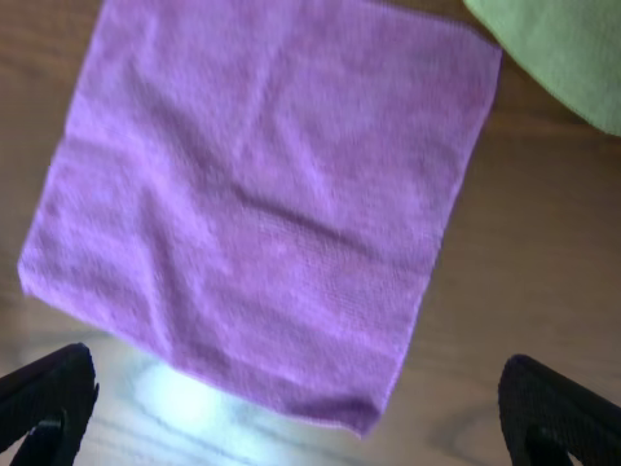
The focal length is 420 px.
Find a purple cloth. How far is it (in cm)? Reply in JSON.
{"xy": [277, 117], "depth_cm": 30.2}
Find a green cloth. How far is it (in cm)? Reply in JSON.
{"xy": [616, 53], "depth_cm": 26.1}
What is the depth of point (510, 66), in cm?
28.4
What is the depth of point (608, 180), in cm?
27.6
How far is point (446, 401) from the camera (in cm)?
28.7
